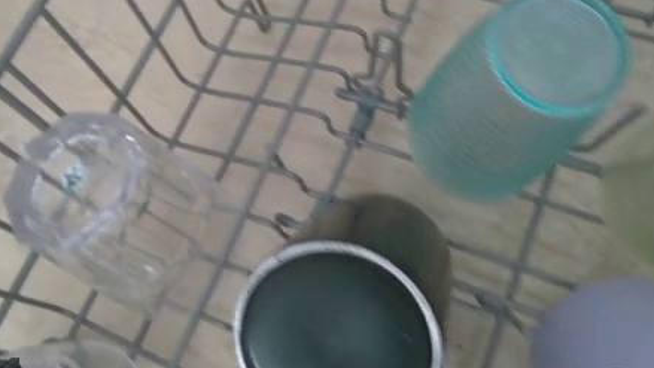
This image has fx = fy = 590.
Direction check: does moving the black mug to the teal cup at pixel (x=516, y=91) mean going left or right in the image? Answer: right
Is the teal cup at pixel (x=516, y=91) narrower than a width of 10 centimetres? Yes or no? Answer: yes
Assuming the camera doesn't move, which way should the pale purple cup at pixel (x=620, y=334) be pushed sideways so it sits in the horizontal centre of the image? Answer: left
If the robot picked up the teal cup at pixel (x=516, y=91) and carried it over to the pale purple cup at pixel (x=620, y=334), would it move up or down in the image? Answer: down
The teal cup at pixel (x=516, y=91) remains still. In the picture, must the black mug travel down or up to get to it? Answer: up
